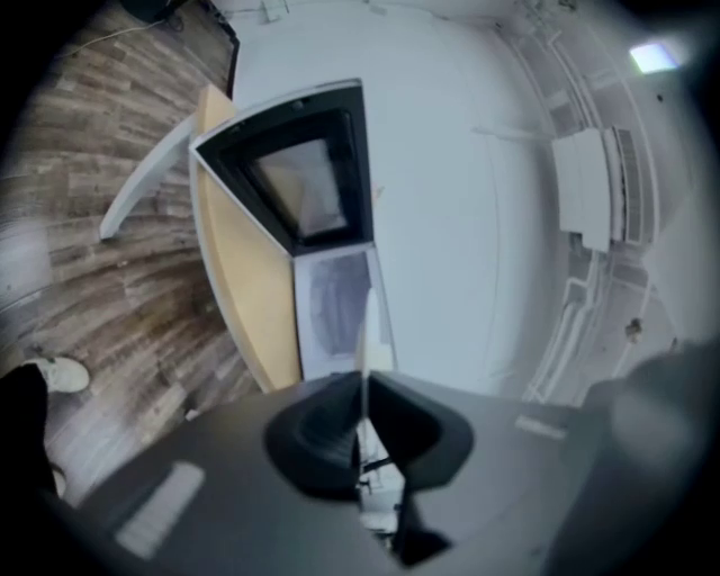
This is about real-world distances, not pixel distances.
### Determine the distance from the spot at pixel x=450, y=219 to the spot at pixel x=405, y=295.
0.67 meters.

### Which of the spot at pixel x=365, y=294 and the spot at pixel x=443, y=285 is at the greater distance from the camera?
The spot at pixel x=443, y=285.

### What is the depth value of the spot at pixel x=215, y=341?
0.79 meters.

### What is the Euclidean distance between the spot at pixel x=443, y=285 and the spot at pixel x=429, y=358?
0.74 meters.

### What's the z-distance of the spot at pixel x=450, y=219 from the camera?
1.14 meters.

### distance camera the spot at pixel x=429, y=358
1.52 meters.

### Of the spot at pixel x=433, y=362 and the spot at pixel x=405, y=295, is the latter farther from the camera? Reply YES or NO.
NO.

